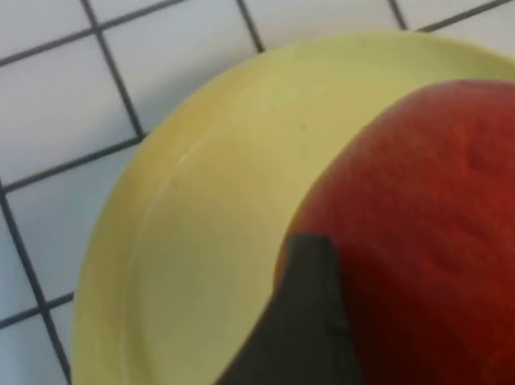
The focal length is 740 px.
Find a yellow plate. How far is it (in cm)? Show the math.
Location: (197, 224)
Opposite edges: (72, 356), (434, 36)
Apparent size = sqrt((434 - 72)**2 + (356 - 36)**2) = 483 px
Physical size ~ 14.9 cm
Depth = focal length * physical size / apparent size = 740 * 14.9 / 483 = 22.8 cm
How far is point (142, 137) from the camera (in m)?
0.251
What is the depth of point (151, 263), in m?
0.242
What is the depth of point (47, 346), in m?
0.242
